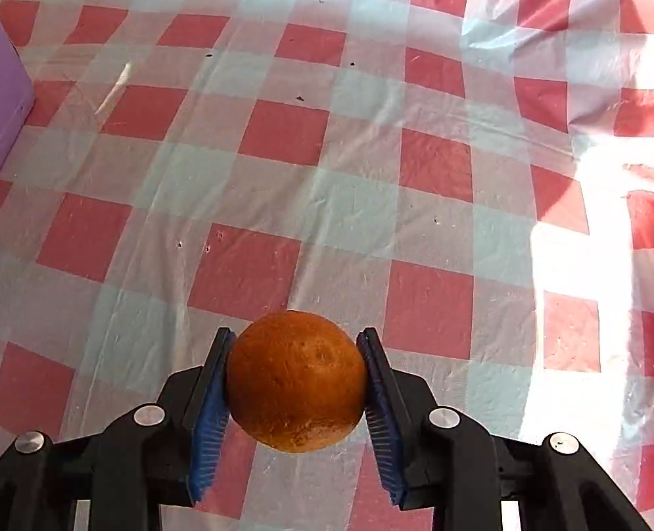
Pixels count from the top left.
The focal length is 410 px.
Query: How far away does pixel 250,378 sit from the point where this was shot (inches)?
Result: 3.7 in.
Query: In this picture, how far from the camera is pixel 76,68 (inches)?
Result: 11.3 in.
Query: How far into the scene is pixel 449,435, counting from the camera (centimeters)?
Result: 7.4 cm.
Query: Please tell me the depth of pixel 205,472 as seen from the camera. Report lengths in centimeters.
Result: 7.5 cm.
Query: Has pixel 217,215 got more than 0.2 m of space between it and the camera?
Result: Yes.
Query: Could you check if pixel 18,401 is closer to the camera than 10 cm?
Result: No.
